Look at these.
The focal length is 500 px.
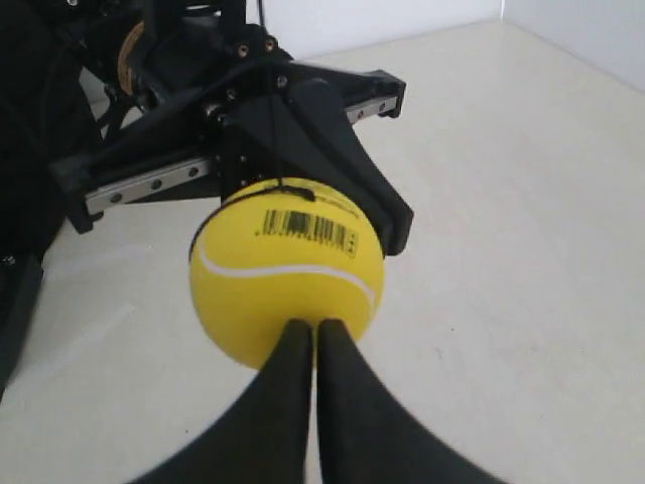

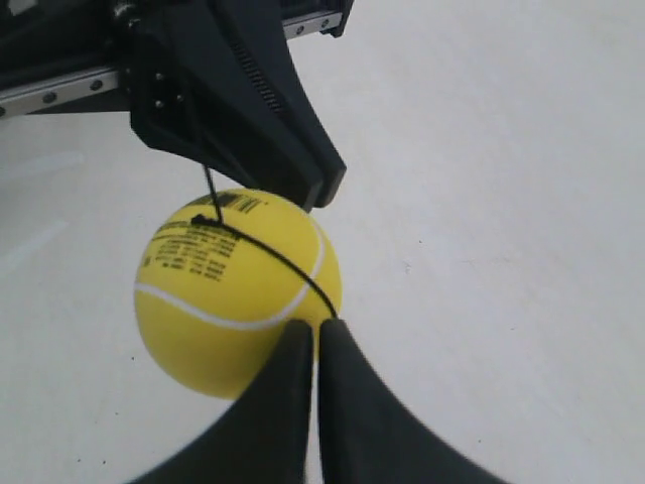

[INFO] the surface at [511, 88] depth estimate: 17.5 inches
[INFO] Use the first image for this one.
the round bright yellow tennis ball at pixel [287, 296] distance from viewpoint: 4.6 inches
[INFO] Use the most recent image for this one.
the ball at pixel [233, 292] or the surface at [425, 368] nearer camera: the ball at pixel [233, 292]
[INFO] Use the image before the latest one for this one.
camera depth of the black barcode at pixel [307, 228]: 4.9 inches
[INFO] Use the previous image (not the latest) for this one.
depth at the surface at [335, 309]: 4.7 inches
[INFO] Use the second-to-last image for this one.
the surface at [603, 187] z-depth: 18.7 inches
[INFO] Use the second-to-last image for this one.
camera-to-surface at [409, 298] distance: 15.5 inches
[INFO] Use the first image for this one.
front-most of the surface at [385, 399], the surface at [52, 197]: the surface at [385, 399]
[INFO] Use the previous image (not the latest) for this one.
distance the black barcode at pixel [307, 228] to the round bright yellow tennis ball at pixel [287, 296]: 0.7 inches
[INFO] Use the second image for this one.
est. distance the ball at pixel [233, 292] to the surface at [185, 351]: 0.7 inches
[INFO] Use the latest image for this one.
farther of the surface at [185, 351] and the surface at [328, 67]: the surface at [328, 67]
